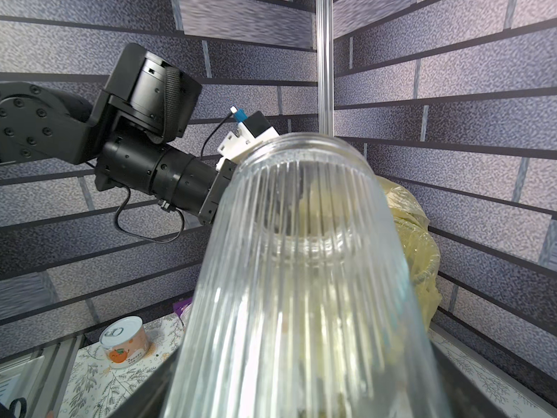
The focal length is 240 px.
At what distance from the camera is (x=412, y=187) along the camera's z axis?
0.55 m

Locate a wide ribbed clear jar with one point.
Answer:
(301, 290)

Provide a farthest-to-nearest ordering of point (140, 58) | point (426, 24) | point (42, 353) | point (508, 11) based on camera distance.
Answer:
point (42, 353), point (426, 24), point (508, 11), point (140, 58)

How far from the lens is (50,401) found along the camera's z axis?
0.49 metres

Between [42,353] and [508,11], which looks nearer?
[508,11]

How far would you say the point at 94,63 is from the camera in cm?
50.5

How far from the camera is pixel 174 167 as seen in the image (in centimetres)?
26.8

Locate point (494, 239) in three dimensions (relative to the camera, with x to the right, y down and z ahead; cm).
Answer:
(41.3, 5.5, 41.8)

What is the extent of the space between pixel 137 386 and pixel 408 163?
72.2 cm

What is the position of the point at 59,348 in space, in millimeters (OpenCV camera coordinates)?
(-498, 298, 605)

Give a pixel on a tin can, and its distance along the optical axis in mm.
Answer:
[124,342], 523 mm

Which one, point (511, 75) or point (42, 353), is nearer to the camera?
point (511, 75)

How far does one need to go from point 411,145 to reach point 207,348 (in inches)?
23.48

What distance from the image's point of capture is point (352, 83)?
651 millimetres

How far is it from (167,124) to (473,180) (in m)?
0.52

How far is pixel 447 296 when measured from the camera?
52.3 cm

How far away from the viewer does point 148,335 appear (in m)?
0.61

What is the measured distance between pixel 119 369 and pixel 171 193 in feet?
1.54

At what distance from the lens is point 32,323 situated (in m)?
0.59
